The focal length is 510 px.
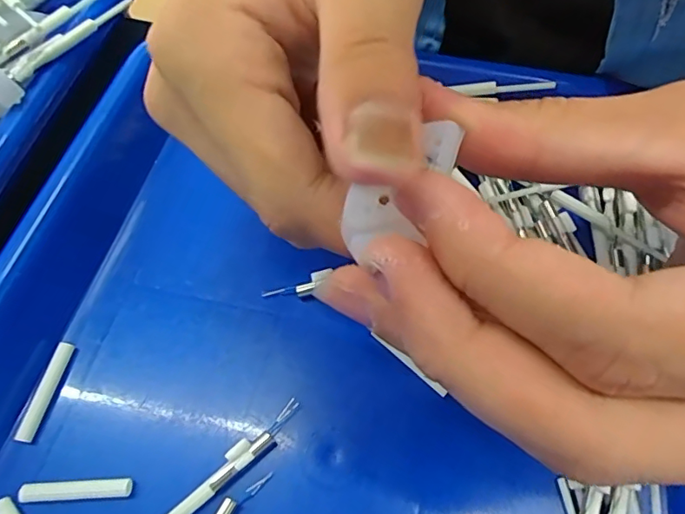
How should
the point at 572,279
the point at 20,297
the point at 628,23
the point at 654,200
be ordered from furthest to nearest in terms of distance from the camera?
the point at 20,297 → the point at 628,23 → the point at 654,200 → the point at 572,279

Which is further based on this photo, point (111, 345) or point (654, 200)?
point (111, 345)

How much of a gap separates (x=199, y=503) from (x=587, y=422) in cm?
12.4

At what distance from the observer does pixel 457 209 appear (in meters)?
0.089

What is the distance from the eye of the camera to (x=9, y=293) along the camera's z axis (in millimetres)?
175

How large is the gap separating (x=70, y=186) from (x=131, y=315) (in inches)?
2.10

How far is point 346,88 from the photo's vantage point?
9.6 centimetres

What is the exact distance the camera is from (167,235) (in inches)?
8.22

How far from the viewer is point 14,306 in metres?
0.176

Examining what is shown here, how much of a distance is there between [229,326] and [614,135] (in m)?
0.141

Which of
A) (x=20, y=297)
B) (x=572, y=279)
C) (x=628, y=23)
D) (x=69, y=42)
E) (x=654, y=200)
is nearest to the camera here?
(x=572, y=279)

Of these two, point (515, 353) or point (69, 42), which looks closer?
point (515, 353)

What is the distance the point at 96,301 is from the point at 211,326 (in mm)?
45

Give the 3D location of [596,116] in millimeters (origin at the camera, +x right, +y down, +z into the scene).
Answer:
(54, -30, 106)

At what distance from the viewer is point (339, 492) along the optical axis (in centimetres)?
16.3

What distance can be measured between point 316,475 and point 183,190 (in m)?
0.123

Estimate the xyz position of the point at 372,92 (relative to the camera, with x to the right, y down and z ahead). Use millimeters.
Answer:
(6, -31, 96)

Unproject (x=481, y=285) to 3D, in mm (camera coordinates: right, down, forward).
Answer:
(24, 5, 88)

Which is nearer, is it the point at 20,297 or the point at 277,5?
the point at 277,5

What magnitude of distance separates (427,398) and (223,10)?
13.1 centimetres

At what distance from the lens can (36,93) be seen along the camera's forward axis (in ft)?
0.685

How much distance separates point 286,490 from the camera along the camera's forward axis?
163 mm

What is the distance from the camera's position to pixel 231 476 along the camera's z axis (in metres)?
0.163
